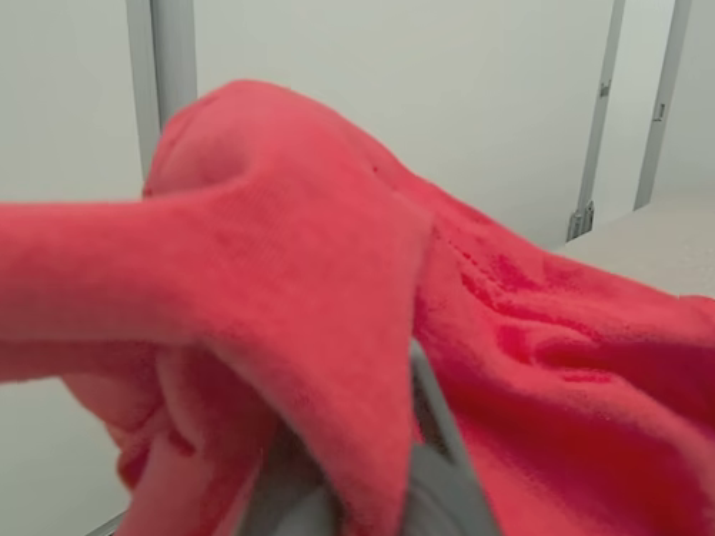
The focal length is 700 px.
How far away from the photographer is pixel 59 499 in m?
0.717

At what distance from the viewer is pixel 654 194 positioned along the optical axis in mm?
1396

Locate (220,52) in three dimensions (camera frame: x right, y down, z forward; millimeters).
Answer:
(-137, -217, 718)

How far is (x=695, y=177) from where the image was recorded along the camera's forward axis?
4.388 ft

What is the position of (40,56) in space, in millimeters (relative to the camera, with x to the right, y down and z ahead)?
(-260, -174, 588)

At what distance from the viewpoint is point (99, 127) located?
64.5cm

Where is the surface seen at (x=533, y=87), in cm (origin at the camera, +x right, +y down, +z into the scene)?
(30.4, -31.1, 120.8)

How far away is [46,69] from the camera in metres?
0.594

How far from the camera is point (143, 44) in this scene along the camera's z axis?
656mm

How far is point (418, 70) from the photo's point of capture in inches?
37.79

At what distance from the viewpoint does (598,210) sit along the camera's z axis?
1.480m

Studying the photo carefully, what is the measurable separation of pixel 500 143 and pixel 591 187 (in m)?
0.396

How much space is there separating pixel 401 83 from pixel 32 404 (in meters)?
0.596

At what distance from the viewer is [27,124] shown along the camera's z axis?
23.43 inches

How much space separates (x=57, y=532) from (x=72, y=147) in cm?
40.3
